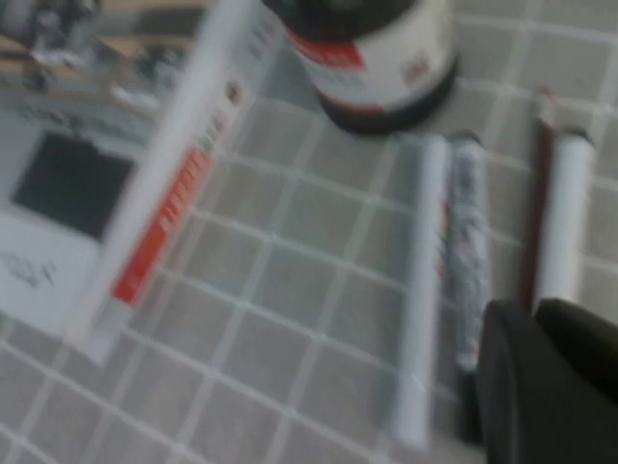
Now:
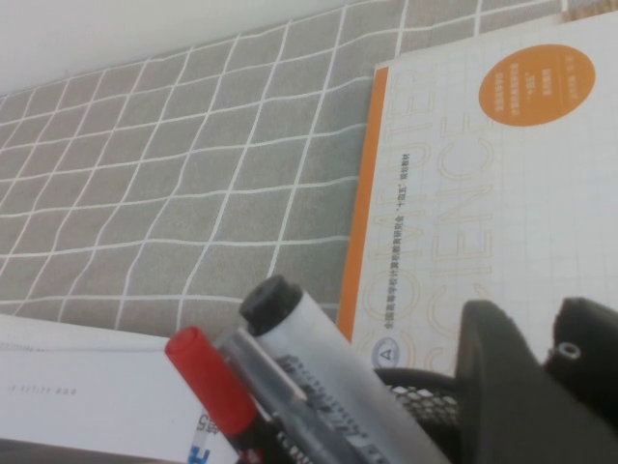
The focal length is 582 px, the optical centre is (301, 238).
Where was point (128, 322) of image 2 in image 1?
out of view
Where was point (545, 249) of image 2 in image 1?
out of view
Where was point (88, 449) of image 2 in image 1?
out of view
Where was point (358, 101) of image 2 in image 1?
out of view
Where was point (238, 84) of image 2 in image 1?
out of view
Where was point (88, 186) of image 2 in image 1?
out of view
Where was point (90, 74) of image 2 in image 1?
out of view
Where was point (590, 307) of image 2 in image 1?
on the gripper
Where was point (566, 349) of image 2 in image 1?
on the gripper
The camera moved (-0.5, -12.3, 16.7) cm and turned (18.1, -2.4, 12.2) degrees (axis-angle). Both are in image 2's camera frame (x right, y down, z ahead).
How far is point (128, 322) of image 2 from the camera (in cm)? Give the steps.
Match in image 1: out of view, so can't triangulate
Depth by eye ≈ 33.9 cm
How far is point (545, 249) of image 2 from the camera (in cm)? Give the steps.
Match in image 1: out of view, so can't triangulate
Depth by eye ≈ 23.6 cm
